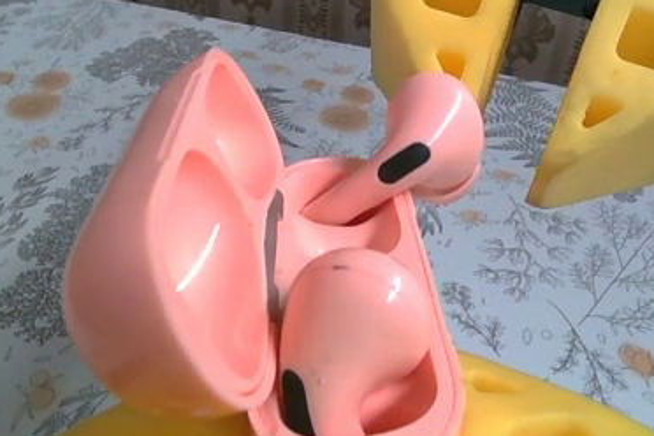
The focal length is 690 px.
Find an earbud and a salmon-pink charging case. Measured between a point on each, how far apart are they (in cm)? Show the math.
Earbud: pixel (357, 312), depth: about 6.3 cm
Salmon-pink charging case: pixel (188, 243), depth: about 6.0 cm
Gap in the image plane: about 1.6 cm
Depth gap = 6.3 - 6.0 = 0.3 cm
Distance = sqrt(gap in the image plane^2 + depth gap^2) = sqrt(1.6^2 + 0.3^2) = 1.6 cm
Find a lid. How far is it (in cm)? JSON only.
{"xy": [166, 312], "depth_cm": 5.4}
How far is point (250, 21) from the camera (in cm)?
75.4
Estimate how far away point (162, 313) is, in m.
0.05
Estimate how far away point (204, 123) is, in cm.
7.2
